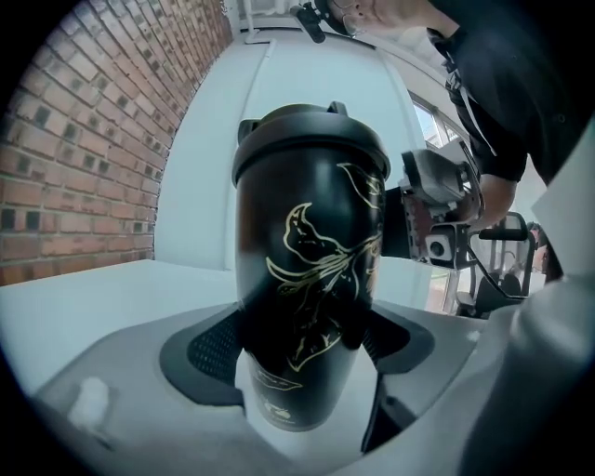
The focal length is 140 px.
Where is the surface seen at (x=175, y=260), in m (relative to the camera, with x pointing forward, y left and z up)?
(0.483, 0.530, -0.110)

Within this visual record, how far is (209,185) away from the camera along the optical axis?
1.636 feet

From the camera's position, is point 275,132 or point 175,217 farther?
point 175,217

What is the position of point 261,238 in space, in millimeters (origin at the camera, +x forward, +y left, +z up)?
(74, 20, -2)

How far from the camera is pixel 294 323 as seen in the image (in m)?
0.07

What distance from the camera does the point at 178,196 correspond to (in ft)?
1.60

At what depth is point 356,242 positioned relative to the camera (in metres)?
0.07

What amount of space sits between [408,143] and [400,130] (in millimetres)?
89

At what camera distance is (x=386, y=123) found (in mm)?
576

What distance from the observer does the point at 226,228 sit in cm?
49.9

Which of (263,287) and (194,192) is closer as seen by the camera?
(263,287)

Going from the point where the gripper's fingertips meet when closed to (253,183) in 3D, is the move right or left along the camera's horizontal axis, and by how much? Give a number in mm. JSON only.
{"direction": "left", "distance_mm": 34}

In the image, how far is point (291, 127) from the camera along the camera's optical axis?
0.211 ft

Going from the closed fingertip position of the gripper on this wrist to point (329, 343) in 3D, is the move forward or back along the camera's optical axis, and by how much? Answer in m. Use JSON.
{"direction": "back", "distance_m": 0.035}

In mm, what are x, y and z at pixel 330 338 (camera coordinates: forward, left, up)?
(75, -19, -64)

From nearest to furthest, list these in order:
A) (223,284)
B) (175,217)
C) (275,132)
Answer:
(275,132), (223,284), (175,217)

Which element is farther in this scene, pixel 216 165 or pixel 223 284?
pixel 216 165

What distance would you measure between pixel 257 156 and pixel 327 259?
0.228 ft

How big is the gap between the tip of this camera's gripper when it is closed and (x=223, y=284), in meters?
0.42

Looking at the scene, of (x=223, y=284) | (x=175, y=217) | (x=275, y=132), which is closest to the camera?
(x=275, y=132)

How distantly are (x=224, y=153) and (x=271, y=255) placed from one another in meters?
0.63

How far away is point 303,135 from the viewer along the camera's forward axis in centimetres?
6.4

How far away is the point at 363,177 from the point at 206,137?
0.75 m

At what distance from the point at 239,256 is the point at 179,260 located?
24.36 inches

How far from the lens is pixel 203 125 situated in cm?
49.4

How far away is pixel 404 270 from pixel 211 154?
1023 mm

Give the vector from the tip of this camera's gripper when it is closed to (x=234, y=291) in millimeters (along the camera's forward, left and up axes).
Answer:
(314, 222, -133)
